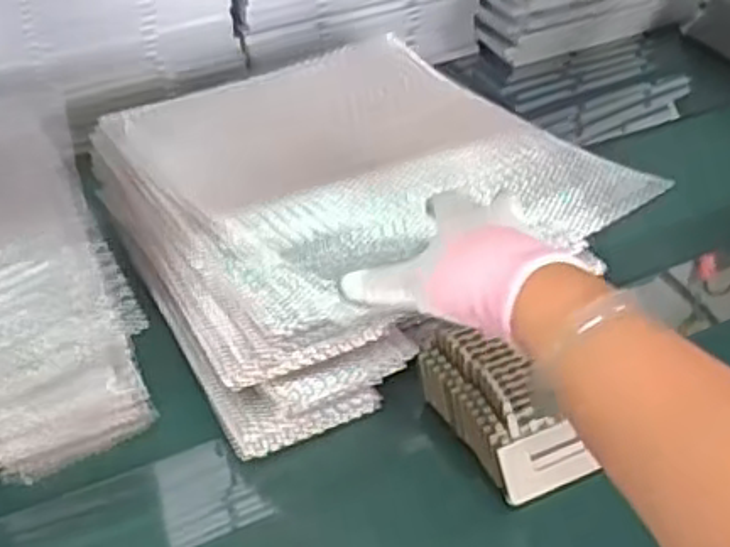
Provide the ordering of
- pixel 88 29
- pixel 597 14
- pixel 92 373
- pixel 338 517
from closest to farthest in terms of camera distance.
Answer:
1. pixel 92 373
2. pixel 338 517
3. pixel 88 29
4. pixel 597 14

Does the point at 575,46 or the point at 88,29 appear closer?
the point at 88,29

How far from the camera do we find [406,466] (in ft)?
2.43

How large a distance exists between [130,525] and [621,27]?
2.401ft

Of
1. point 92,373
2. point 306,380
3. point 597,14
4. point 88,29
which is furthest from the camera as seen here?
point 597,14

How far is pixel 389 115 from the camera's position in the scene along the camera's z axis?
832 millimetres

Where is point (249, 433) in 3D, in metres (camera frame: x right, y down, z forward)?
(-0.078, 0.108, 0.675)

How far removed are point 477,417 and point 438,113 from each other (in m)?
0.29

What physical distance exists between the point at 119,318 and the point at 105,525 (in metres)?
0.23

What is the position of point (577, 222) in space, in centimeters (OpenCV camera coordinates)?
(15.6, -3.8, 72.7)

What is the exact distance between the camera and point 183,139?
2.635 ft

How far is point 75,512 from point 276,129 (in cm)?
33.6

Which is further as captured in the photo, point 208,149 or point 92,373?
point 208,149

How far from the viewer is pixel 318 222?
70.8 centimetres

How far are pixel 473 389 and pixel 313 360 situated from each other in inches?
4.29

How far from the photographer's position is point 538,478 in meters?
0.64

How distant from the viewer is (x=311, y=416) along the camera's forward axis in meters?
0.69

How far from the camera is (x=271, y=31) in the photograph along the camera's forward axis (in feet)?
3.31

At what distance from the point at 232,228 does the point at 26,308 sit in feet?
0.55

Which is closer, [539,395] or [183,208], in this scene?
[539,395]

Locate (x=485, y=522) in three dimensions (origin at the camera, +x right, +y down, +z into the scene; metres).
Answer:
(0.089, 0.184, 0.731)

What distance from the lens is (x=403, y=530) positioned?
74.6 cm

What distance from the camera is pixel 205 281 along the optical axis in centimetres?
70.3
